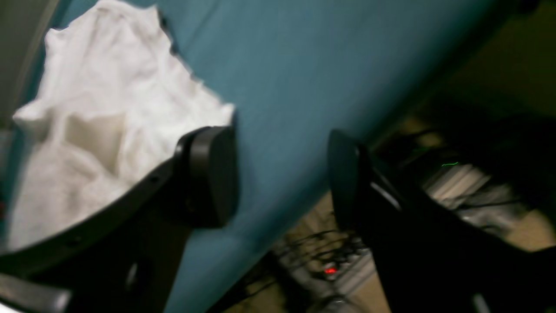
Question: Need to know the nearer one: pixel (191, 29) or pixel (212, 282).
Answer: Pixel (212, 282).

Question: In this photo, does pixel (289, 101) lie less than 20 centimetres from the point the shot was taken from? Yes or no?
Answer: Yes.

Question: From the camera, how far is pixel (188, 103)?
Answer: Around 20.4 centimetres.

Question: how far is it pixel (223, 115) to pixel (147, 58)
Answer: Around 12.9 centimetres.

